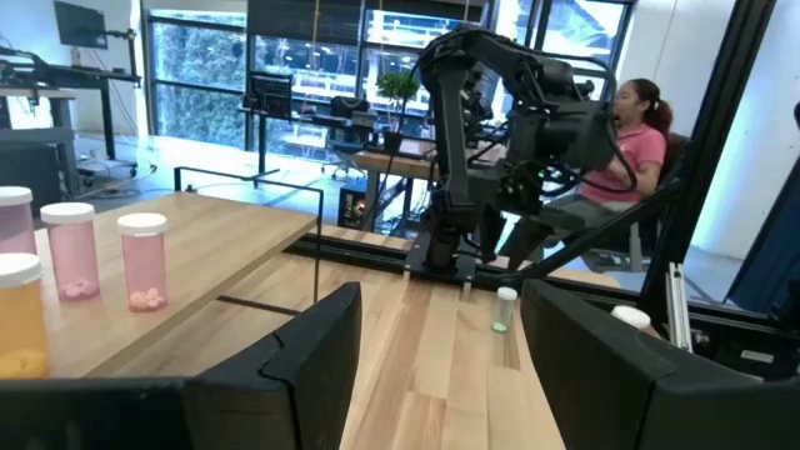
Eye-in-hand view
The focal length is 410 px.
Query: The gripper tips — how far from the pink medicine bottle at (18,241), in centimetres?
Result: I estimate 32.3 cm.
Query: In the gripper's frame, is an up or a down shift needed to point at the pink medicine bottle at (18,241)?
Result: Shift down.
